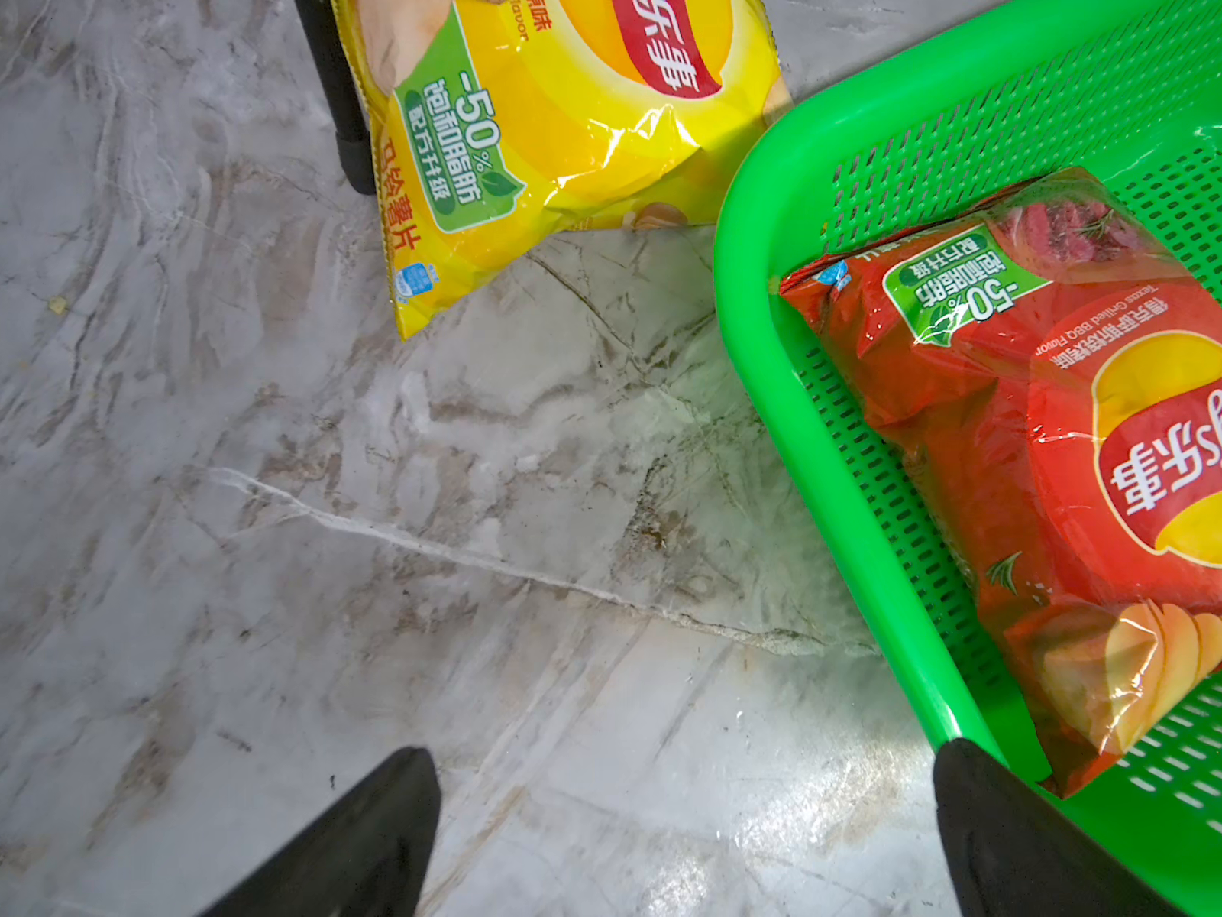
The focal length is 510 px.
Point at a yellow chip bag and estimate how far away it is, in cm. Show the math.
Location: (577, 118)
Edge pixels: (375, 168), (784, 84)
Size in pixels = √((784 − 375)² + (168 − 84)²) = 418 px
Actual size ≈ 16.8 cm
Distance from the camera = focal length × actual size ÷ size in pixels = 510 × 16.8 ÷ 418 = 20.5 cm
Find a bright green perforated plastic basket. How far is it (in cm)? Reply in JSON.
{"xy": [822, 445], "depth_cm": 15.1}
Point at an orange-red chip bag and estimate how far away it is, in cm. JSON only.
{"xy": [1110, 477], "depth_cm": 16.8}
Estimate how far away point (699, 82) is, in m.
0.200
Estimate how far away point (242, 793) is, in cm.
21.7
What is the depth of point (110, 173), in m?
0.259
